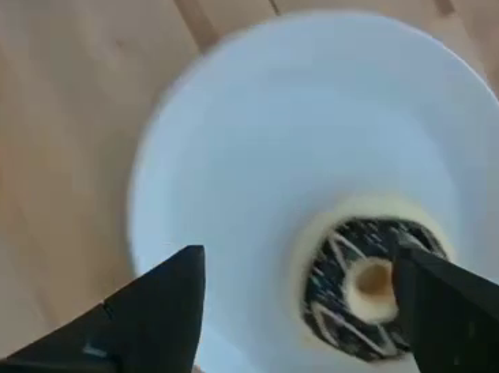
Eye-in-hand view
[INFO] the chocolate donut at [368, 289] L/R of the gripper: right
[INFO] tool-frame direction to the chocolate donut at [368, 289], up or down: down
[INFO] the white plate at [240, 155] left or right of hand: left
